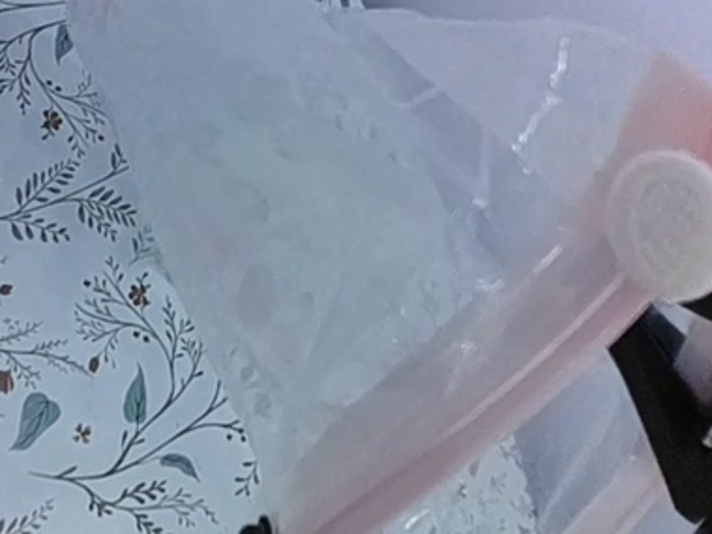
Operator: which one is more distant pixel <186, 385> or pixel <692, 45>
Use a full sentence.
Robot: Of pixel <186, 385> and pixel <692, 45>, the more remote from the camera is pixel <692, 45>.
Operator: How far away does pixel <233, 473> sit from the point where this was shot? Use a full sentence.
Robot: Measured from the camera, pixel <233, 473> is 362 millimetres away.
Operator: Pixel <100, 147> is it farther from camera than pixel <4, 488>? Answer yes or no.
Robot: yes
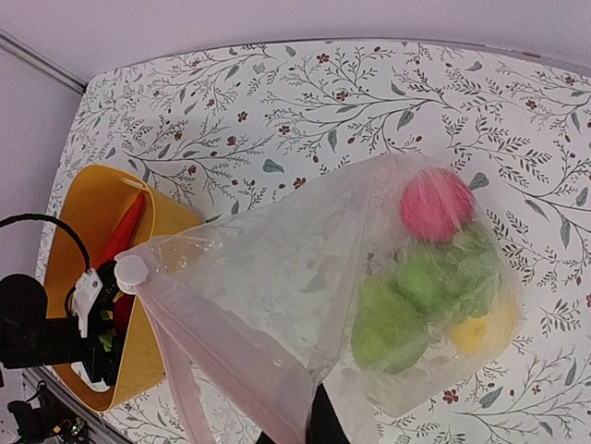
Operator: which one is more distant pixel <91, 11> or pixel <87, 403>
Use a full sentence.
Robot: Of pixel <91, 11> and pixel <87, 403>, the more remote from the camera is pixel <91, 11>.
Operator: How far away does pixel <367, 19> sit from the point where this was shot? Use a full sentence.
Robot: Measured from the camera, pixel <367, 19> is 381 millimetres away.
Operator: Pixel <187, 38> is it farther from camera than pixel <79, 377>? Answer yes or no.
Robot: yes
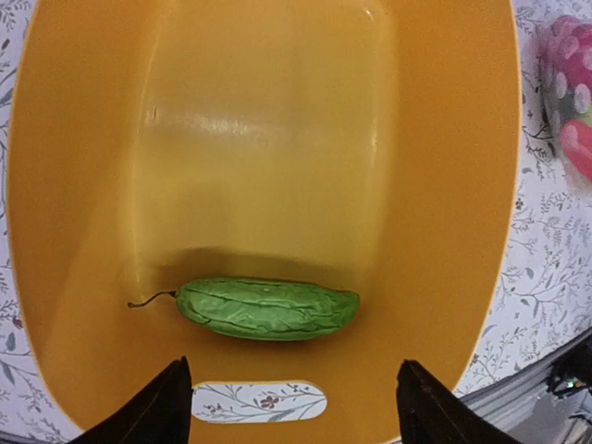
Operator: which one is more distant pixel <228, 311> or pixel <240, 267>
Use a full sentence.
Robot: Of pixel <228, 311> and pixel <240, 267>, the more remote from the camera is pixel <240, 267>.
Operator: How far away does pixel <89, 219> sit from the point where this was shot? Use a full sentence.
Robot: Measured from the camera, pixel <89, 219> is 147 millimetres away.
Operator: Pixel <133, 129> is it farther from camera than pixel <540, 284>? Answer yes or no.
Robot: no
